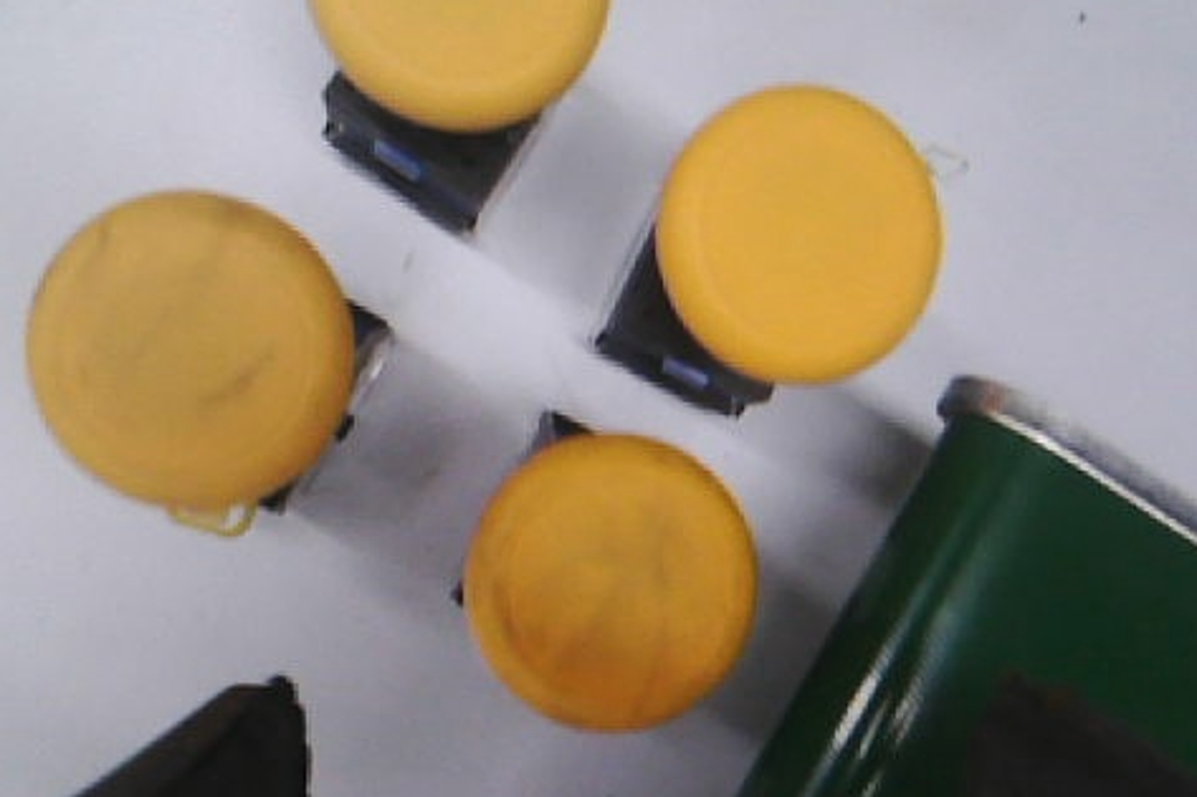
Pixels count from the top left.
- the yellow button @ (798, 239) est. width (inches): 1.5
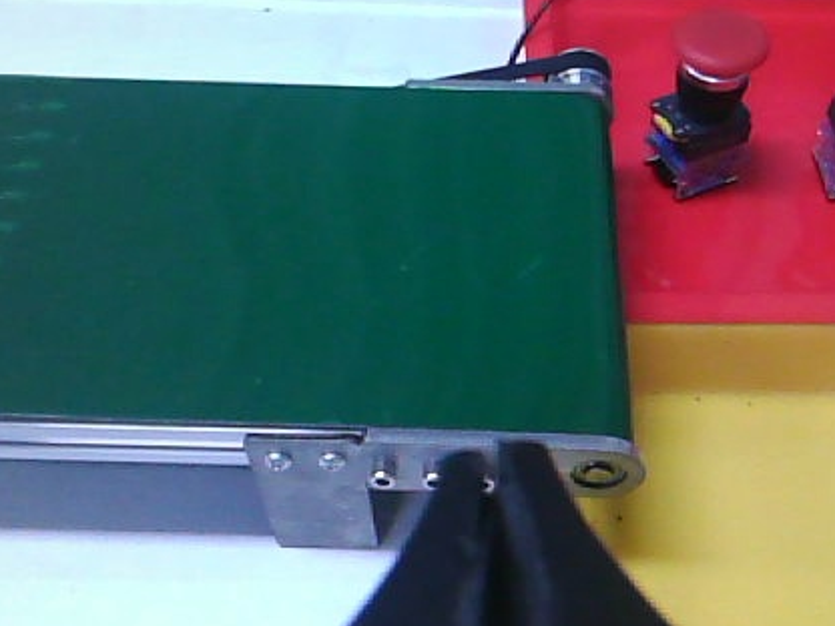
- the red button @ (723, 43) est. width (inches): 1.4
